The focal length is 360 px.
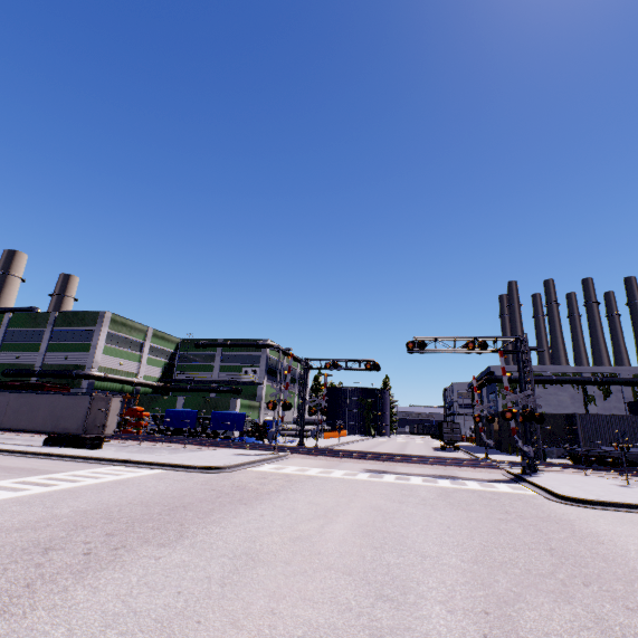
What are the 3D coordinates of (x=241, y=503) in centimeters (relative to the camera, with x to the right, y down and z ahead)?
(-247, 597, 1177)

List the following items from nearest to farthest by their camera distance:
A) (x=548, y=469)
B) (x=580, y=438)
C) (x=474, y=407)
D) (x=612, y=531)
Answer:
(x=612, y=531), (x=548, y=469), (x=580, y=438), (x=474, y=407)

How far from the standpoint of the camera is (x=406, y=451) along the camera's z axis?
40.2 meters

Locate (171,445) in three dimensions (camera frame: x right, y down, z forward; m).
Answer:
(-12.09, 10.42, 30.14)

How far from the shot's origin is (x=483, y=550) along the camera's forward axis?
8.18 metres

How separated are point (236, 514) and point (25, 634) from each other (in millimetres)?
6249

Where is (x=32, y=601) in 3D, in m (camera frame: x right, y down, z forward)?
(-4.01, 3.98, 5.26)

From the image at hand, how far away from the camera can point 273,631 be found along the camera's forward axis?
4.71m

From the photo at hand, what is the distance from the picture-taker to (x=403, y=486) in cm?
1652

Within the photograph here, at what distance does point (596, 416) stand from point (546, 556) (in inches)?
1009

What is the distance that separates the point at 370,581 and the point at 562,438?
154 ft

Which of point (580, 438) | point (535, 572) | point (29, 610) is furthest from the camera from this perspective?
point (580, 438)

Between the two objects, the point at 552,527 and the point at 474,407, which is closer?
the point at 552,527

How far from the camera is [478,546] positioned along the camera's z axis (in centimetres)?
840

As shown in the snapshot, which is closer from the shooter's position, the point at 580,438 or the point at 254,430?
the point at 580,438

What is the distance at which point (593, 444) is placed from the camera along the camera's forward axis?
88.0 ft

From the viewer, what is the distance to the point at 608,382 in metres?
41.3

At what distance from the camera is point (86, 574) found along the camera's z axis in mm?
6170

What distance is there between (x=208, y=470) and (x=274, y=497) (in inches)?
259

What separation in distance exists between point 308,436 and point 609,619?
56376 millimetres

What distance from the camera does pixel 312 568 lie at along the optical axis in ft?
22.3

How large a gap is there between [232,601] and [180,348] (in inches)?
2399

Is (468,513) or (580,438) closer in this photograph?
(468,513)
